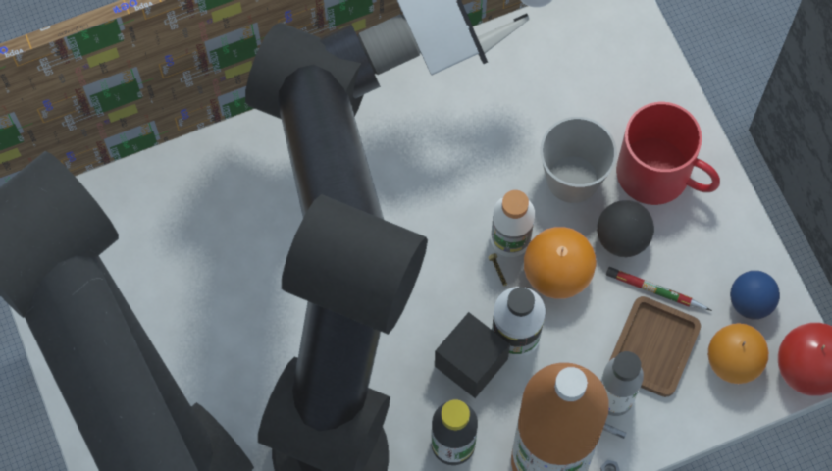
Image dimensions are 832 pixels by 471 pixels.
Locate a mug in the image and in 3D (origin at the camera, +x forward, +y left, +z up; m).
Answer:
[662, 149], at (2.189, -0.297, 0.103)

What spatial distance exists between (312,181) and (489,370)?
0.37m

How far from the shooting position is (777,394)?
2.08m

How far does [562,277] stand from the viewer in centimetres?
206.2

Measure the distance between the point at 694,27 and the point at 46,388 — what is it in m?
1.48

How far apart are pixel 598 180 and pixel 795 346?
29.0cm

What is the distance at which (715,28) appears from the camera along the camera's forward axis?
10.276 ft

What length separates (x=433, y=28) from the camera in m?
2.00

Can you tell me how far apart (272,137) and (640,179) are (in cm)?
44.6

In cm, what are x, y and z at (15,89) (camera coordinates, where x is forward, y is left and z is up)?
(211.9, 46.7, 17.0)

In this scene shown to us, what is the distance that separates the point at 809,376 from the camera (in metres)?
2.02

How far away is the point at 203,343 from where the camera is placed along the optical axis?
2.11 metres

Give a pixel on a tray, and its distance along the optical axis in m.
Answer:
[658, 342], 2.102 m

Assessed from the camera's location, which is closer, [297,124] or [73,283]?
[73,283]

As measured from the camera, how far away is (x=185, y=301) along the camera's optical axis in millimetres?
2124

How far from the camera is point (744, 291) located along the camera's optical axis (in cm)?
207.4

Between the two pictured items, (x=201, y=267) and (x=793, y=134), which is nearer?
(x=201, y=267)

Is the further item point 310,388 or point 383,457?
point 383,457

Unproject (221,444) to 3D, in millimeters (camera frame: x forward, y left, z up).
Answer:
(1906, 204, -218)
